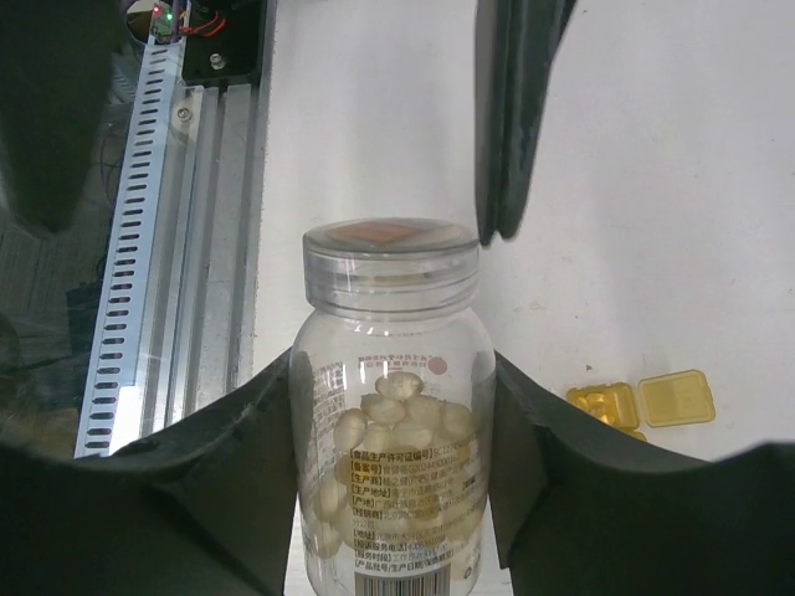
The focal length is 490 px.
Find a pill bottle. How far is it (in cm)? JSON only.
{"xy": [393, 356], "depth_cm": 9.7}
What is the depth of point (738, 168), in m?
0.351
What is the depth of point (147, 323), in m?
0.364
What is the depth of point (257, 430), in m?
0.091
